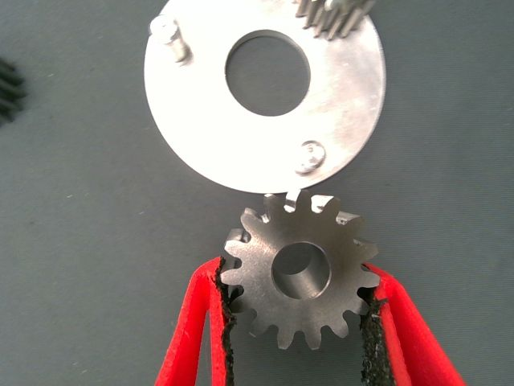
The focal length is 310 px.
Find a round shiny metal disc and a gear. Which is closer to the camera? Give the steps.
Round shiny metal disc: at (249, 152), depth ~ 16.9 cm
Gear: at (306, 297), depth ~ 8.4 cm
Compare the depths: 8.4 < 16.9
Closer: gear
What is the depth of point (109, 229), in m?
0.168
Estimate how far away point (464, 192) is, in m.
0.185
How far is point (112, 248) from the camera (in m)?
0.168
